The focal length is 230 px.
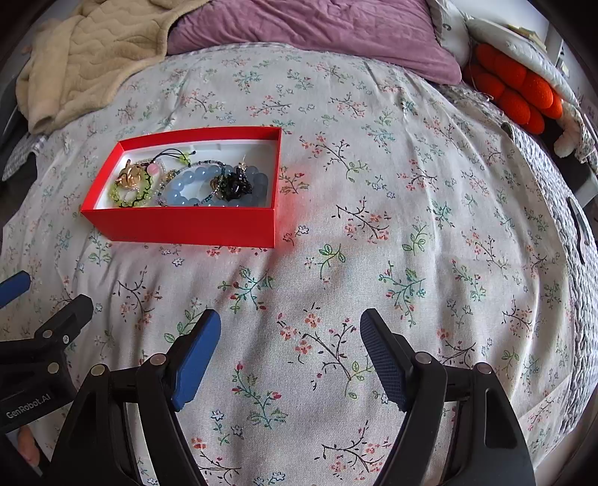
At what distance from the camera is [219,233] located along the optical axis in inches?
6.84

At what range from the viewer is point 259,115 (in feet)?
0.881

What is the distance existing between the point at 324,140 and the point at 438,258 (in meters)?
0.181

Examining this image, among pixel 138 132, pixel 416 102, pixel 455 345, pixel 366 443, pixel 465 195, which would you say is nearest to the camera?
pixel 366 443

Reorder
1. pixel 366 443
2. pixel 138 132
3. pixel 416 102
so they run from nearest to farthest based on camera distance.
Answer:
pixel 366 443, pixel 138 132, pixel 416 102

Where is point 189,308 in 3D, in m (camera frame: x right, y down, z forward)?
(-0.081, 0.044, 0.165)

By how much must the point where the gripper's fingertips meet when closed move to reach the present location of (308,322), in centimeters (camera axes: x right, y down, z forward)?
(1.1, 1.4, 3.1)

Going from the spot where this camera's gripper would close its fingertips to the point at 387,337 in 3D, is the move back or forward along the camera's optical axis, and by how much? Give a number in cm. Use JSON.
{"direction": "back", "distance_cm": 4.6}

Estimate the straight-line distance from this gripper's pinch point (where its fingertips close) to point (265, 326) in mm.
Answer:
41

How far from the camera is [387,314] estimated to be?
0.166 metres

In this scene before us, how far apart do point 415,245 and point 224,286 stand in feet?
0.567

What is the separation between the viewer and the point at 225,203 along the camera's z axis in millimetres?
166

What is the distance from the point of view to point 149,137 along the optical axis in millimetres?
178

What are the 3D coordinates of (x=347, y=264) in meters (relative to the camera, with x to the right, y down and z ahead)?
(0.045, 0.009, 0.183)

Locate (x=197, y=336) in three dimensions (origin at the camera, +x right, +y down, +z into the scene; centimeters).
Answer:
(-3.7, 3.3, 8.0)

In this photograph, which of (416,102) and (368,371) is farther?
(416,102)

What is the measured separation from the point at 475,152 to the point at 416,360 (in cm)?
36.8

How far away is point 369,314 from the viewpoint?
0.098 meters

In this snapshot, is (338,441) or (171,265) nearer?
(338,441)

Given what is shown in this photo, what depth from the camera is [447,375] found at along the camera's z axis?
0.061 metres

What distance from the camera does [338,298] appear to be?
0.170 meters

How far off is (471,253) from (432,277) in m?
0.069

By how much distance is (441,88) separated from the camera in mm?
393

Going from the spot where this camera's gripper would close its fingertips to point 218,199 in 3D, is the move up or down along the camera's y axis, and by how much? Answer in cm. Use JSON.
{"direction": "up", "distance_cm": 7.8}

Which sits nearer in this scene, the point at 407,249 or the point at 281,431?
the point at 281,431

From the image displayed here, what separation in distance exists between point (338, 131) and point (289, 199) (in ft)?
0.404

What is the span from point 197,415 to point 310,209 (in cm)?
19.8
